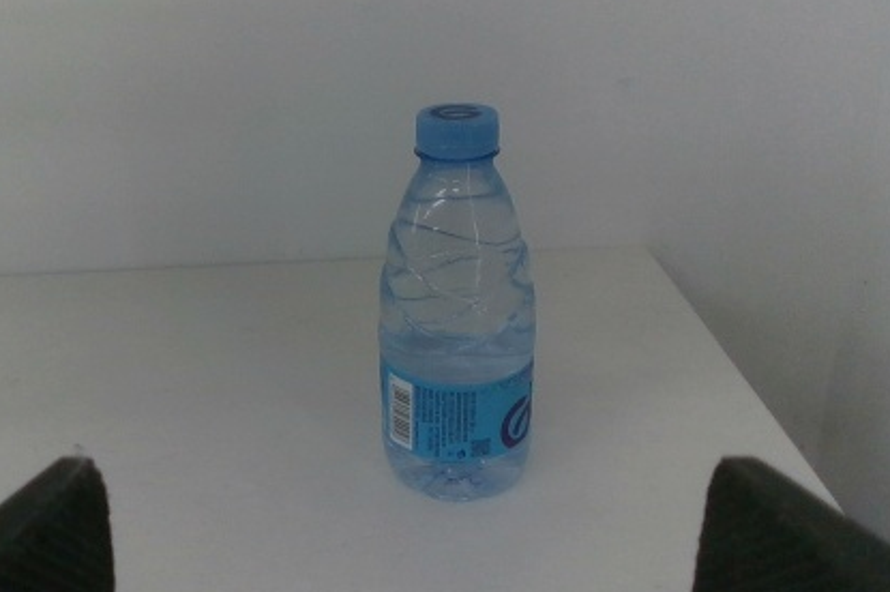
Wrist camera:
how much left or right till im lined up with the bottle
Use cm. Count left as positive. -3.3
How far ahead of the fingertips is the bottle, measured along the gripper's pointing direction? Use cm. 25.9
